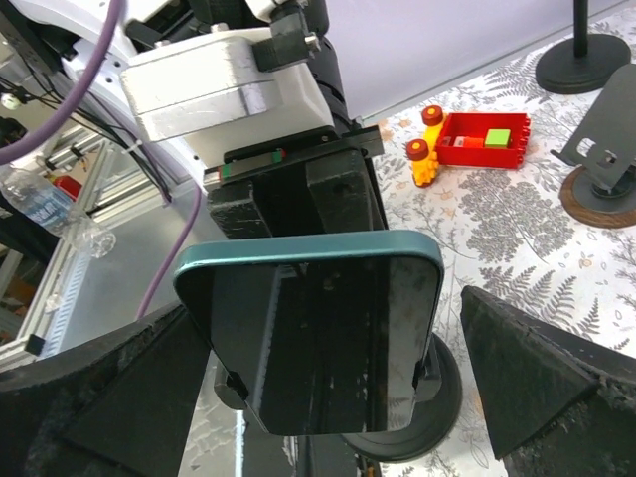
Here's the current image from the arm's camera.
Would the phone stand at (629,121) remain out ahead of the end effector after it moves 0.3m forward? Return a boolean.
False
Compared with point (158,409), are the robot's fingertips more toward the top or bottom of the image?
Top.
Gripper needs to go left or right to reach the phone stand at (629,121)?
Right.
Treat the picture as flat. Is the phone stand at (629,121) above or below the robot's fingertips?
Above.
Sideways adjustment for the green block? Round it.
Right 0.19m.
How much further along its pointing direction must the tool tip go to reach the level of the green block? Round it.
Roughly 0.35m.
